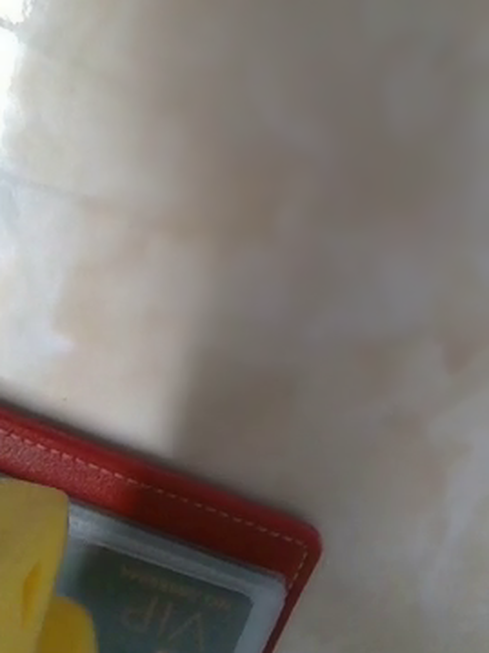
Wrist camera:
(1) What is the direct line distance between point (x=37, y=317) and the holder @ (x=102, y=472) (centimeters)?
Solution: around 3.6 centimetres
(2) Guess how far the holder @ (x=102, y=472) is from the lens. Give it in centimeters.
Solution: around 16.3 centimetres
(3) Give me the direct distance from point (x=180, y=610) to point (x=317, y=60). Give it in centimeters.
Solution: around 12.1 centimetres
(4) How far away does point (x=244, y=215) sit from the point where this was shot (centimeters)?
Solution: around 14.2 centimetres
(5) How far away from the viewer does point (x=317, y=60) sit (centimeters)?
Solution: around 12.9 centimetres
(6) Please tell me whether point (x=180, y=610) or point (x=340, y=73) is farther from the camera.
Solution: point (x=180, y=610)
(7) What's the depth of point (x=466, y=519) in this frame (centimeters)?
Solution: around 16.2 centimetres
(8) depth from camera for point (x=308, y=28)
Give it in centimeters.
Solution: around 12.7 centimetres
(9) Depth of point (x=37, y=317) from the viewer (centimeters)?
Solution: around 15.7 centimetres
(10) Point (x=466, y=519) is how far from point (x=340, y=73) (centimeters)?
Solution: around 10.0 centimetres
